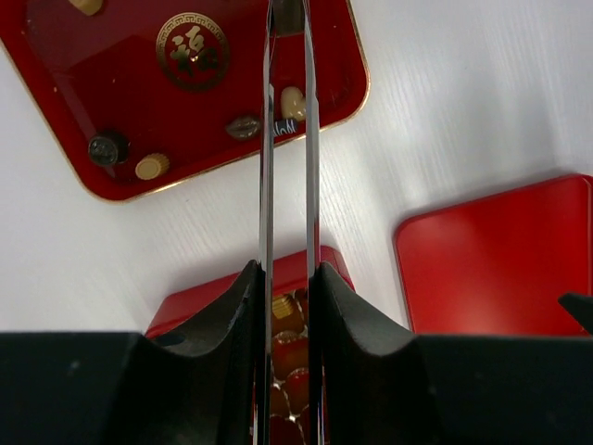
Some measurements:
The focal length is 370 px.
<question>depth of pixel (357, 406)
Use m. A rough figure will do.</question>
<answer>0.06 metres</answer>
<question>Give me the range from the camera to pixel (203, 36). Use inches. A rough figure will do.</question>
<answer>11 inches</answer>
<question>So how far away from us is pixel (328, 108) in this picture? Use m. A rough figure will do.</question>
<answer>0.29 metres</answer>
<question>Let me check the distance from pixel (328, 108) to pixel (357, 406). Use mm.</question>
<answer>262 millimetres</answer>
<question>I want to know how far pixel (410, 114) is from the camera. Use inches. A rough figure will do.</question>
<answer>12 inches</answer>
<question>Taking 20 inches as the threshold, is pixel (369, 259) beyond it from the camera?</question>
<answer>No</answer>
